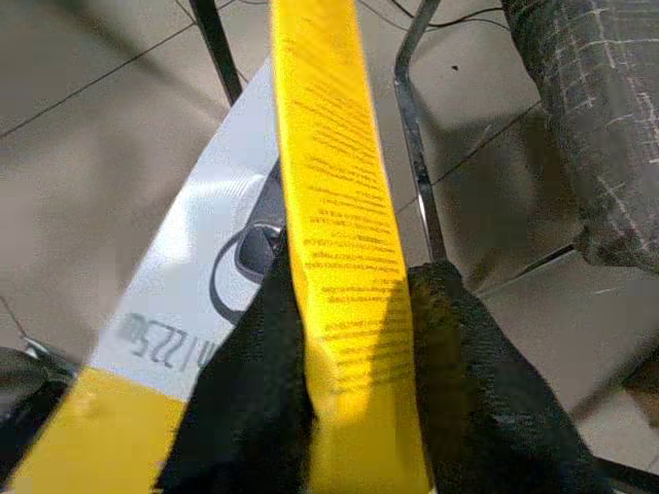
| camera depth of the surface at [397, 456] | 7 centimeters. |
| farther one between the surface at [381, 238] and the surface at [347, 355] | The surface at [381, 238]. |
| depth of the surface at [429, 145] | 73 centimeters. |
| distant one of the surface at [594, 352], the surface at [197, 342] | The surface at [594, 352]. |
